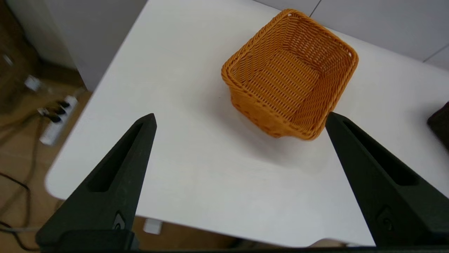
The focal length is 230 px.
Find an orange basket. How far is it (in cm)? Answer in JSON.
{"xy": [287, 73], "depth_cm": 50.8}
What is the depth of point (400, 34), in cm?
63.5
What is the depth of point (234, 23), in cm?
55.5
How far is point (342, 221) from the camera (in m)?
0.398
